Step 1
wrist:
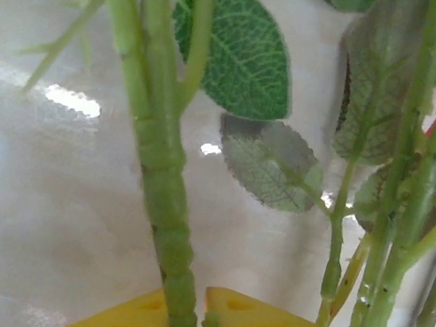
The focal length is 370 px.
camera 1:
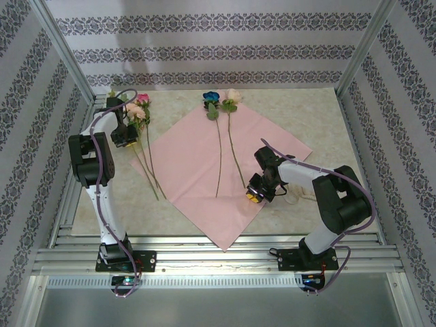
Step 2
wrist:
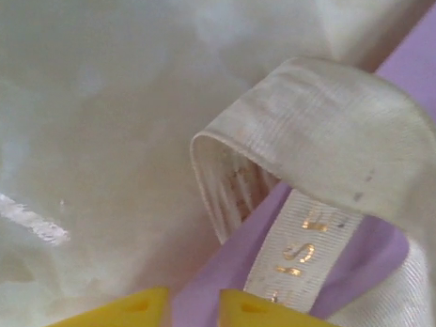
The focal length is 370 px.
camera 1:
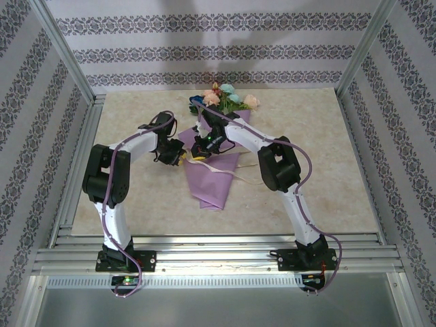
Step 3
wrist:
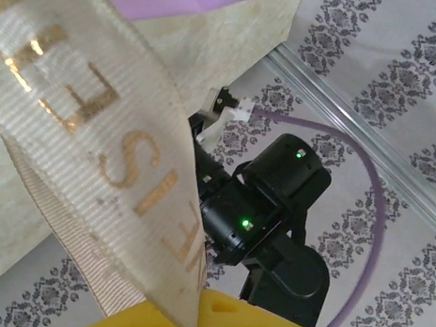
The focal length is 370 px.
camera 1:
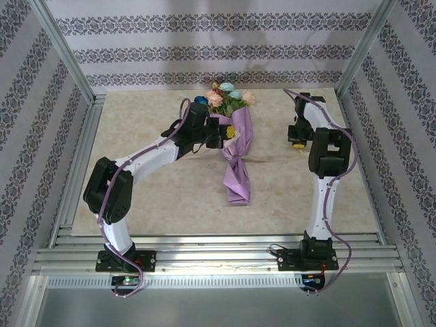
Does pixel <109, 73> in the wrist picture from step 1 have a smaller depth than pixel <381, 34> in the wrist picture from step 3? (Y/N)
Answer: Y.
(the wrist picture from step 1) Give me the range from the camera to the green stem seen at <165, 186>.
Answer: Approximately 2.4 inches.
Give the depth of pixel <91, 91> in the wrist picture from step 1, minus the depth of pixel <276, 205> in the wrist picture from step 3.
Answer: -10.6 inches.
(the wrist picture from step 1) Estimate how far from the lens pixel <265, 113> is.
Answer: Approximately 3.1 inches.
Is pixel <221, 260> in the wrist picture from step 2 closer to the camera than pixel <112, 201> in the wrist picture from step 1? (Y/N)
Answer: N.
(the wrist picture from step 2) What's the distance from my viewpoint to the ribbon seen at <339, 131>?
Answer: Approximately 3.3 inches.
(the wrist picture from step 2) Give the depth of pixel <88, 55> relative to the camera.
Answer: Approximately 2.8 inches.
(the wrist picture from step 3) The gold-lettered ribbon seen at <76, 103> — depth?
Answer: Approximately 2.1 inches.
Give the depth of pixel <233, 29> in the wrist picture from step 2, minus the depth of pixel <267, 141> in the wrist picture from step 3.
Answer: -24.1 inches.
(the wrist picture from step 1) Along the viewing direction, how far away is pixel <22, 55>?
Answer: Approximately 3.0 inches.
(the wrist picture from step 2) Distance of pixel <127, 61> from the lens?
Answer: Approximately 2.9 inches.
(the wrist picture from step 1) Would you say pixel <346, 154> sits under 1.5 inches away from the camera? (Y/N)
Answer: N.
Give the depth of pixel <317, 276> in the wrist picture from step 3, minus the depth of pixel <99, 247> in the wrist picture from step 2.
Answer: 8.6 inches.
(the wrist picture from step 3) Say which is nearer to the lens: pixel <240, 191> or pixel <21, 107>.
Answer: Pixel <21, 107>.
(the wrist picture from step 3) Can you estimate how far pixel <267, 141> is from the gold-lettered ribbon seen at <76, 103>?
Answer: Approximately 25.5 inches.
